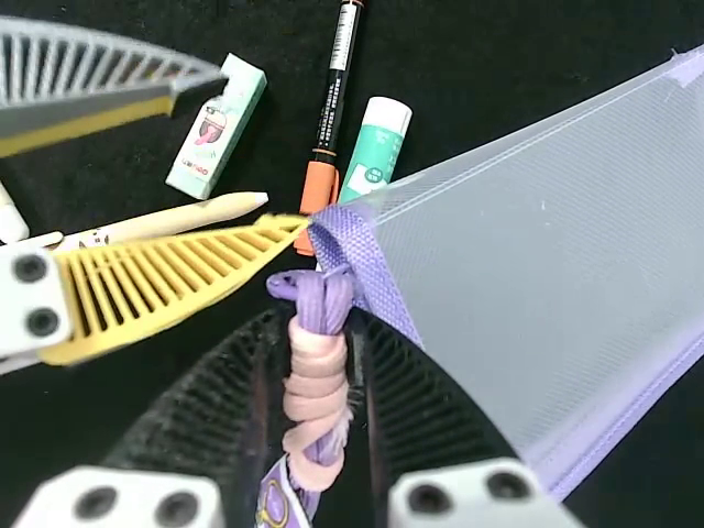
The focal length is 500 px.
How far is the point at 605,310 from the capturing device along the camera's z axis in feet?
0.61

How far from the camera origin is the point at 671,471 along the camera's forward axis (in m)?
0.25

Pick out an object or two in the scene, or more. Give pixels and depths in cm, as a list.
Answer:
- glue stick (374,149): 21.3 cm
- eraser (217,125): 21.1 cm
- marker (331,99): 22.0 cm
- cream pen (166,226): 21.5 cm

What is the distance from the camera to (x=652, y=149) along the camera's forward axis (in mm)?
186

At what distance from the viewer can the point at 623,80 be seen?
9.19 inches

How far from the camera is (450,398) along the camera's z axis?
0.08 meters

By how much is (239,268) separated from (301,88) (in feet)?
0.44

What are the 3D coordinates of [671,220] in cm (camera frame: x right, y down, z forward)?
(12.3, -1.4, 19.0)

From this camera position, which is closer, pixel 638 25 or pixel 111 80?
pixel 111 80

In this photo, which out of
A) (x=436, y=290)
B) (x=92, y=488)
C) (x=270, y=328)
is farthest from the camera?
(x=436, y=290)

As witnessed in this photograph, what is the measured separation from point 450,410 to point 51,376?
0.21 m

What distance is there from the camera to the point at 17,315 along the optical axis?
93 mm

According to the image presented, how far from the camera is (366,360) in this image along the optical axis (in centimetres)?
9.0

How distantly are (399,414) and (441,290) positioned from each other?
94 mm

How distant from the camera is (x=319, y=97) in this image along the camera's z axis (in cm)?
22.5

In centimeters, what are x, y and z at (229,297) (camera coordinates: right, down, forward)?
(-5.3, 1.8, 22.8)

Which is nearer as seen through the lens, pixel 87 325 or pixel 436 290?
pixel 87 325

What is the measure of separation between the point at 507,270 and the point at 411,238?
3.7cm
